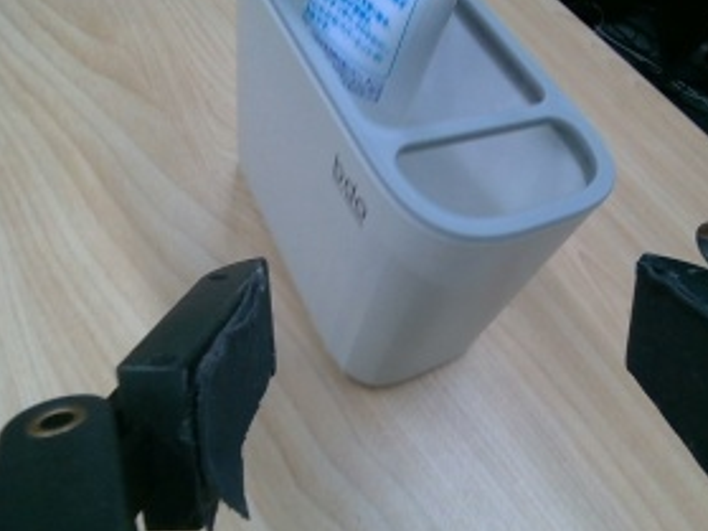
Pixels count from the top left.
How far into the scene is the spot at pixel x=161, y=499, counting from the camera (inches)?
Estimated at 2.7 inches.
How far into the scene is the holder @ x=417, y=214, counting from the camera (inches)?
Estimated at 5.3 inches.
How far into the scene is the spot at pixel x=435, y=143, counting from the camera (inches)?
Estimated at 6.0 inches.
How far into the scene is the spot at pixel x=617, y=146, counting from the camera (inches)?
Estimated at 13.9 inches.
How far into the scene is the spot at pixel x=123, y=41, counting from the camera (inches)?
Estimated at 12.2 inches.
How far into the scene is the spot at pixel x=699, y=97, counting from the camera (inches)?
Estimated at 64.2 inches.
